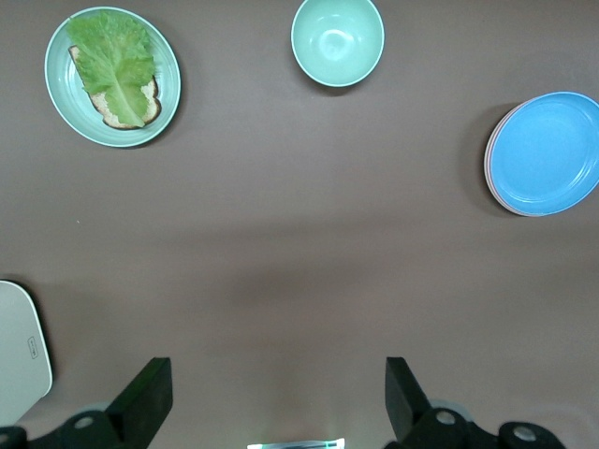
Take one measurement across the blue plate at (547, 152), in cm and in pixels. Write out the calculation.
Real span ≈ 20.0 cm
Edges: (540, 95), (540, 216)
Span in pixels = 216 - 95 = 121 px
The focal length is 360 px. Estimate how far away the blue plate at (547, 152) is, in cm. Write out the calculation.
Depth = focal length * real span / span in pixels = 360 * 20.0 / 121 = 59.5 cm
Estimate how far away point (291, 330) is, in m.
0.67
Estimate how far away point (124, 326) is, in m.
0.66
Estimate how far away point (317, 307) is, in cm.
66.1
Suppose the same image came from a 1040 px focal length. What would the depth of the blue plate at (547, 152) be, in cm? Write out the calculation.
Depth = focal length * real span / span in pixels = 1040 * 20.0 / 121 = 171.9 cm
